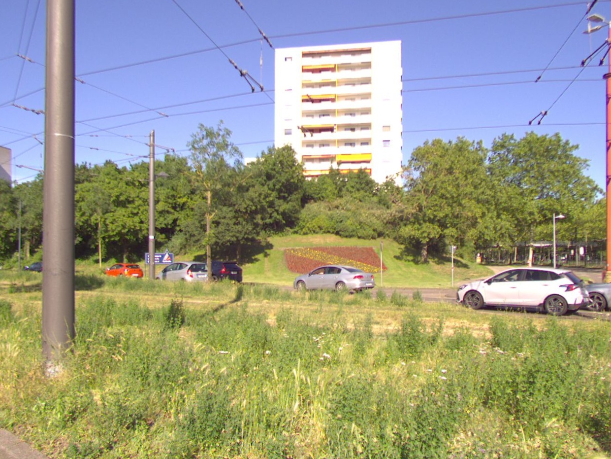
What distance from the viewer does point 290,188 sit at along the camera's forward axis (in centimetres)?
5174

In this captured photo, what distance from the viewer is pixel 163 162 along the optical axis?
2568 inches

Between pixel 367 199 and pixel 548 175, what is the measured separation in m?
27.3

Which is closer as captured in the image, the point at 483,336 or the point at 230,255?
the point at 483,336

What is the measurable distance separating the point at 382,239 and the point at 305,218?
842 centimetres

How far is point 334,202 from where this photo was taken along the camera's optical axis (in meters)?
57.9

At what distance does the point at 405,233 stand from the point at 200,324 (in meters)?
35.3

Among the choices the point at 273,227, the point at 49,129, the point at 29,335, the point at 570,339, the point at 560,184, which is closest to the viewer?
the point at 49,129

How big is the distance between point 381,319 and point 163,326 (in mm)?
5589

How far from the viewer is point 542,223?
258ft

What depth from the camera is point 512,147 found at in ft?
236

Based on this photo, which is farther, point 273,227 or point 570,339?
point 273,227

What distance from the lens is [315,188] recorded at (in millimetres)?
58105

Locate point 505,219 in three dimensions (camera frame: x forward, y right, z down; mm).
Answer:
(69214, 28100, -1365)

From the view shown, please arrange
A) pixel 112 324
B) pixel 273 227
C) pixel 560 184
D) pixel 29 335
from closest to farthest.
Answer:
pixel 29 335 < pixel 112 324 < pixel 273 227 < pixel 560 184

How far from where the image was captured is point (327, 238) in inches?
2052

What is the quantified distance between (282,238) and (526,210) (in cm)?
3619

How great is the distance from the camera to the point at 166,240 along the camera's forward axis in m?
54.6

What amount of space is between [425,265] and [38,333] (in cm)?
4086

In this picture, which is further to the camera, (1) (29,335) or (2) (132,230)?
(2) (132,230)

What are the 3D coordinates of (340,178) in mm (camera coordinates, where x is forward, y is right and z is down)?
(62426, 4443, -6206)

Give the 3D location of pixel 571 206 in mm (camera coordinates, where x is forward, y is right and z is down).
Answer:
(65490, 35311, -2896)

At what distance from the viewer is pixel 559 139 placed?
67477mm
